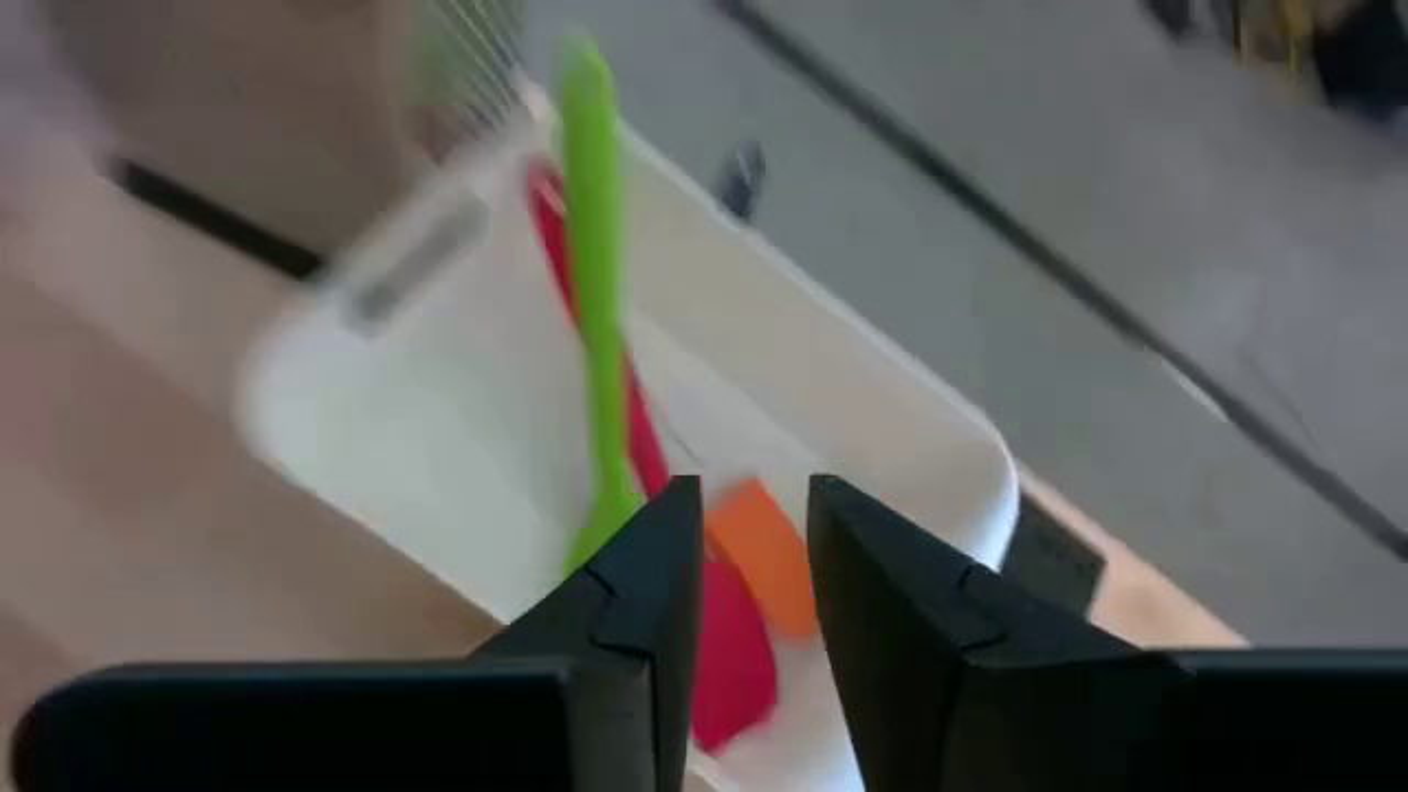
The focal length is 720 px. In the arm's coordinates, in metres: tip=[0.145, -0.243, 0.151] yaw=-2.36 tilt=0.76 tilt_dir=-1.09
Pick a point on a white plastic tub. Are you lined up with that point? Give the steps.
White plastic tub: at (883, 430)
Where the gripper would land if lowered vertically: (606, 597)
Error right in the image ≈ 0.085 m
Error up in the image ≈ 0.055 m
Image right, in the arm's axes = (cos(yaw), sin(yaw)) = (cos(-2.36), sin(-2.36)) = (-0.710, -0.704)
Image up, in the arm's axes = (-sin(yaw), cos(yaw)) = (0.704, -0.710)
Move = error right · image right + error up · image up = 0.085 · (-0.710, -0.704) + 0.055 · (0.704, -0.710) = (-0.022, -0.099) m
Target = tip + move = (0.145, -0.243) + (-0.022, -0.099) = (0.123, -0.342) m
Distance to move = √((-0.022)² + (-0.099)²) = 0.101 m
Lined up (within 0.02 m)? 0.101 ≥ 0.02, so no
